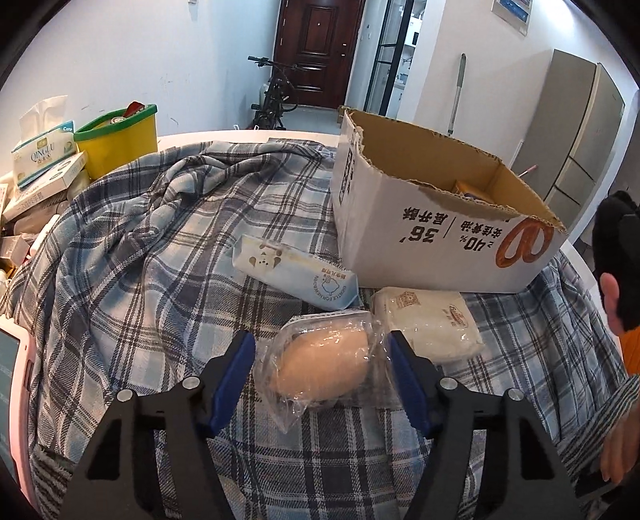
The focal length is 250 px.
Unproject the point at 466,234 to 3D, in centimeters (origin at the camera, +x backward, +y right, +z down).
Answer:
(-14.3, 9.9, -2.4)

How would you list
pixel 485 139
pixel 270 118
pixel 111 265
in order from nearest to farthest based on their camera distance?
pixel 111 265
pixel 485 139
pixel 270 118

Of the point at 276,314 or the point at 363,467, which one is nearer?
the point at 363,467

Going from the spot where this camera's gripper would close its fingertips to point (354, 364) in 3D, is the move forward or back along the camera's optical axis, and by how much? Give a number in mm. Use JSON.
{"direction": "back", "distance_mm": 23}

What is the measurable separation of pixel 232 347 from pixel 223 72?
1874 mm

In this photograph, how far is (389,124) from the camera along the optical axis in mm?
200

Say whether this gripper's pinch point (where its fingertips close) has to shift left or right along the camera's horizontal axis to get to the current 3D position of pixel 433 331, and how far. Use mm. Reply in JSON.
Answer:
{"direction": "right", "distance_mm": 68}

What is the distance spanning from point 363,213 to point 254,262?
0.226ft

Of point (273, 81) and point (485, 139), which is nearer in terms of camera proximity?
point (485, 139)

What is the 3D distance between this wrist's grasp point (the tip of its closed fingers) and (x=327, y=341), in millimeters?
20

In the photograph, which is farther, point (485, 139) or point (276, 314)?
point (485, 139)

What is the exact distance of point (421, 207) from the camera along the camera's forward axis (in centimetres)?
12.7

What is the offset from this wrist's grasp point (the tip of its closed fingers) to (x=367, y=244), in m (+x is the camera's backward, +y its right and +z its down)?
(-0.017, 0.029, -0.050)

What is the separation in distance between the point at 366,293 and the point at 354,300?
0.046 meters

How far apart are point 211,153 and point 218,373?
0.846 ft

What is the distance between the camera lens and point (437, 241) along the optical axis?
0.148m

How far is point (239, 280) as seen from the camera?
0.171 meters

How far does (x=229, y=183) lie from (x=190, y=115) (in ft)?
3.778

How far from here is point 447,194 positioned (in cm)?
12.1

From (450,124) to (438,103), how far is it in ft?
0.501

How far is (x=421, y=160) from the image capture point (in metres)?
0.226

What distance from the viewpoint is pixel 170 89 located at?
0.689 meters

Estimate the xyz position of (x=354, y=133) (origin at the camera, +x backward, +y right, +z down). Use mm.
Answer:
(-157, 25, -99)

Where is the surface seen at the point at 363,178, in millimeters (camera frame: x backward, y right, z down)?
(-129, 24, -51)

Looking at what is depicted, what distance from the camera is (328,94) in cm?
316.4

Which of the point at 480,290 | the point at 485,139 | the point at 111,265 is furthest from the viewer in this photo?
the point at 485,139

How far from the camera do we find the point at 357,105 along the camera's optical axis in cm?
278.0
